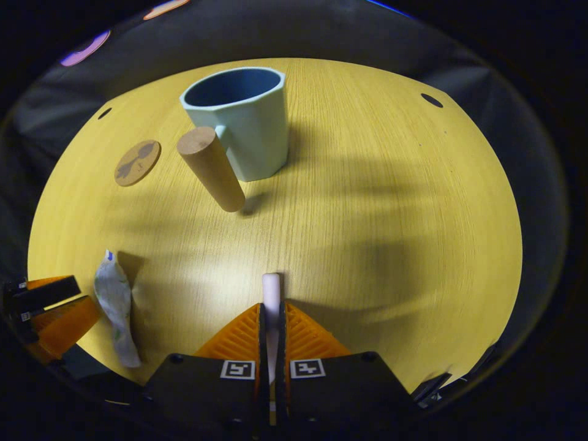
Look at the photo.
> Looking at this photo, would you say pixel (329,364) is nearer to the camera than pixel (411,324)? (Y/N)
Y
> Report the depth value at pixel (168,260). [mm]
155 mm
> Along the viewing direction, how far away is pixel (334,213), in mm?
171 mm
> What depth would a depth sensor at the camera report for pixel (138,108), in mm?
241 mm
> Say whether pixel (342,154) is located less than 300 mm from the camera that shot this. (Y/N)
Y
